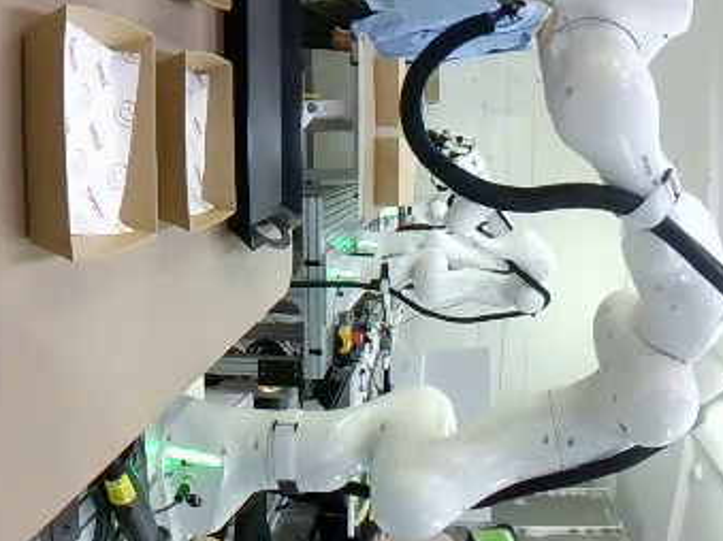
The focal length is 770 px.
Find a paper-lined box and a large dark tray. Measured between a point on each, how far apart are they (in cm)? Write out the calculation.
Paper-lined box: at (124, 41), depth ≈ 50.7 cm
Large dark tray: at (261, 20), depth ≈ 84.7 cm
Difference across the image ≈ 16.7 cm
Depth difference = 84.7 - 50.7 = 34.0 cm
Distance = √(difference across the image² + depth difference²) = √(16.7² + 34.0²) = 37.9 cm
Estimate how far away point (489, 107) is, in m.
4.558
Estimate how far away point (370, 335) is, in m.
3.002
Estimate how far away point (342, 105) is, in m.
2.639
